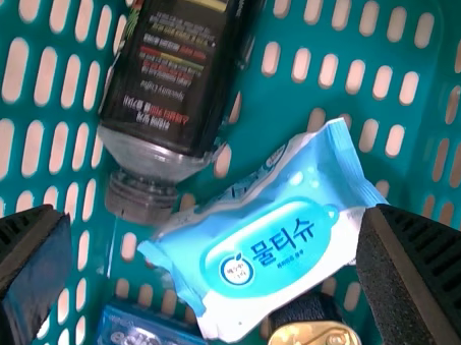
Relative to the basket located at column 383, row 35, tell me if the wet wipes pack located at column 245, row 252 is right or left in the image.
Left
Which direction on screen, down or up, brings the wet wipes pack to the basket located at column 383, row 35?
Up
Does the width of the wet wipes pack exceed 40 mm?
Yes
